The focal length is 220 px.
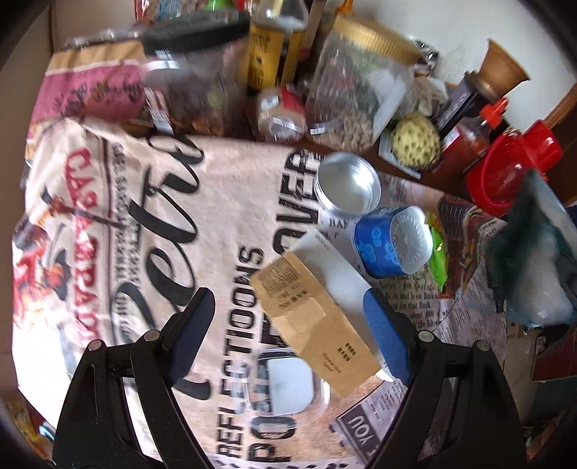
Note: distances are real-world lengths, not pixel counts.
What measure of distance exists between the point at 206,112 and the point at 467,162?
0.331 metres

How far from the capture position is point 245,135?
211 millimetres

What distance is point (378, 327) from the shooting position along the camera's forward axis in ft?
0.304

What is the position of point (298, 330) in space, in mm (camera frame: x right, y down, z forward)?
(6, 61, 129)

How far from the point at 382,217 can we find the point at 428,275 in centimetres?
10.4

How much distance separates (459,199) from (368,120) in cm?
18.1

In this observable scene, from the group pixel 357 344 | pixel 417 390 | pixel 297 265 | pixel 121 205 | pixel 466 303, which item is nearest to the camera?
pixel 417 390

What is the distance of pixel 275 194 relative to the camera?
209 mm

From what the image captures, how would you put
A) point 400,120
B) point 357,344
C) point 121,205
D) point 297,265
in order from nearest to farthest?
point 357,344 → point 297,265 → point 121,205 → point 400,120

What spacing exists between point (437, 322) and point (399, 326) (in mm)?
174

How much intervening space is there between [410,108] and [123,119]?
1.215 ft

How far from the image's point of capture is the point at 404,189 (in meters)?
0.240

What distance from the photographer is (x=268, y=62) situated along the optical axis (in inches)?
7.70

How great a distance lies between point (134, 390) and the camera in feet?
0.408

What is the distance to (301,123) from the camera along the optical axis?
0.209 metres

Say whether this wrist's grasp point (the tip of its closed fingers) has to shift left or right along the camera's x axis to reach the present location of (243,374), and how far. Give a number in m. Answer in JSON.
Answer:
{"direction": "left", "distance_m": 0.037}

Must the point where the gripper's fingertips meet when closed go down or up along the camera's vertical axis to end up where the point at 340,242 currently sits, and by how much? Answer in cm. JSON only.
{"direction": "up", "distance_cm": 2.5}

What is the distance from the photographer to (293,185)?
21.6 cm

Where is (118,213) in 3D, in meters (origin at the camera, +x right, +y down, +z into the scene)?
(-0.170, -0.019, 0.171)

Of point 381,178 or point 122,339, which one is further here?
point 381,178

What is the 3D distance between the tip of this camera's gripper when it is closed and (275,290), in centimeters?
1.8

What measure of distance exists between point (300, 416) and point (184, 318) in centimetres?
14.8

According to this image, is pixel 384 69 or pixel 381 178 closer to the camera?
pixel 384 69

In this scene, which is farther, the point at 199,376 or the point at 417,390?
the point at 199,376

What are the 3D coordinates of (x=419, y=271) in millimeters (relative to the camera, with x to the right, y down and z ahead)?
(143, 43, 208)

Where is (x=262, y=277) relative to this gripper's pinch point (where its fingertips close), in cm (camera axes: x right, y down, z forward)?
(-1.9, -0.3, 2.5)

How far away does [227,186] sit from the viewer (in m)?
0.201
